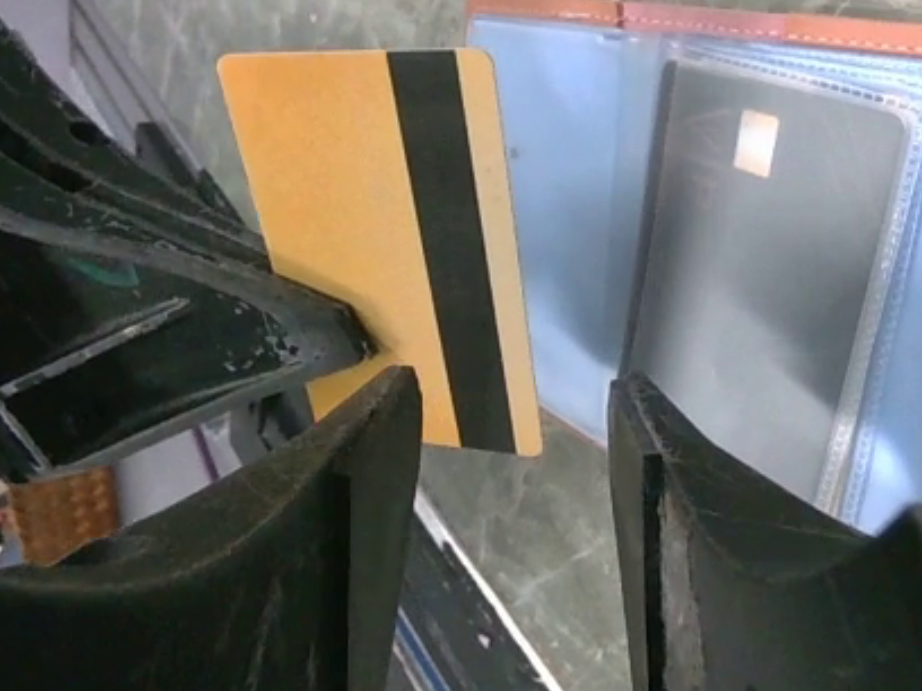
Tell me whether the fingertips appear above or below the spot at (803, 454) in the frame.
above

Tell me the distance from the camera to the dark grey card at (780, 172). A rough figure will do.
15 cm

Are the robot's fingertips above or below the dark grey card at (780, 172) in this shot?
below

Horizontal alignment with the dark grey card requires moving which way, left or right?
right

